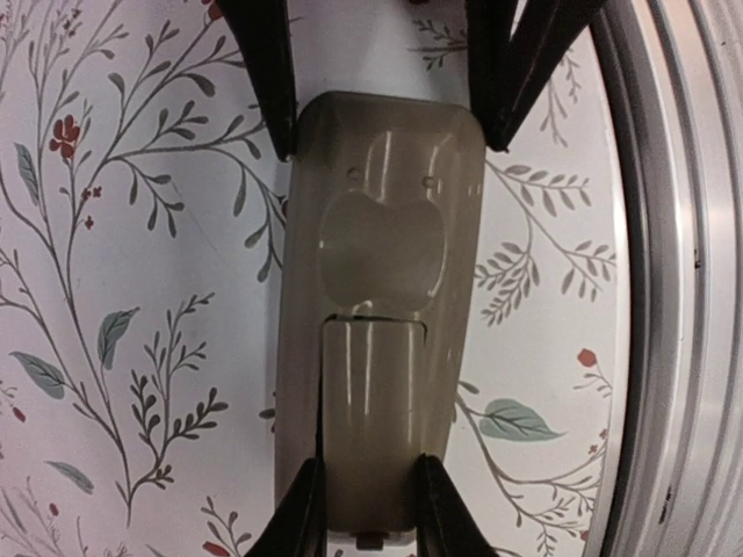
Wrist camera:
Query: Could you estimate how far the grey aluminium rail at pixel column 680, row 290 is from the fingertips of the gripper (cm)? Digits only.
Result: 12.8
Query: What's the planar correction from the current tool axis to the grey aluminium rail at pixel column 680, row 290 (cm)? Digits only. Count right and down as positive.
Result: (11.7, -3.1)
